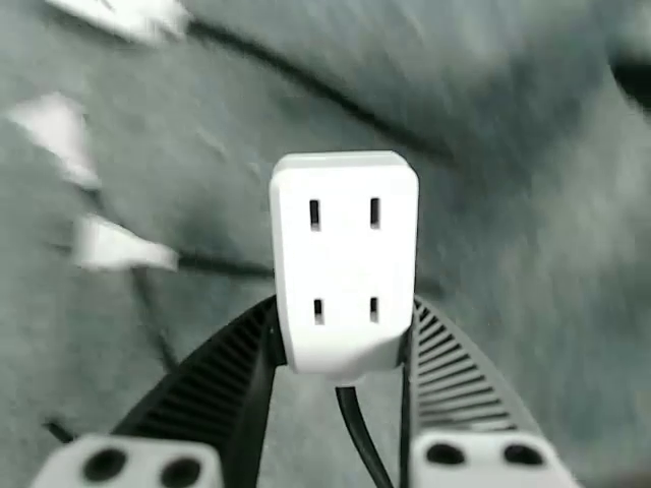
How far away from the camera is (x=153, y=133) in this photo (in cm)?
20.5

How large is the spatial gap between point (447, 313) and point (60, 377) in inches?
8.31

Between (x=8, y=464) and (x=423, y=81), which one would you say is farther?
(x=8, y=464)

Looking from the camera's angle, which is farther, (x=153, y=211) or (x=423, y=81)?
(x=153, y=211)

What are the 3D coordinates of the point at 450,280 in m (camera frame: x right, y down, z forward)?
(0.058, 0.017, 0.214)

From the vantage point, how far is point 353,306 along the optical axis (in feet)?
0.359

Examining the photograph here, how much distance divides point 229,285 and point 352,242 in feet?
0.443

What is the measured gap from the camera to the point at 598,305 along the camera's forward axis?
0.211 m

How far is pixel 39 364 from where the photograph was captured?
0.830ft

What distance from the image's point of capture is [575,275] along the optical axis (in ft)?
0.681

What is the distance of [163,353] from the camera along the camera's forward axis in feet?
0.796

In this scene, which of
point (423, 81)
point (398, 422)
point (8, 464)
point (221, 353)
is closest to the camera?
point (221, 353)

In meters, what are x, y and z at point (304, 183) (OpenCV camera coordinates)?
(-0.004, -0.013, 0.097)

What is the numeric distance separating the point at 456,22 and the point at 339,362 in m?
0.140

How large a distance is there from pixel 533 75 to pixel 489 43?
0.86 inches

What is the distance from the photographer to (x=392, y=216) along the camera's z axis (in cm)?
10.0

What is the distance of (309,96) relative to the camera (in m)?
0.193
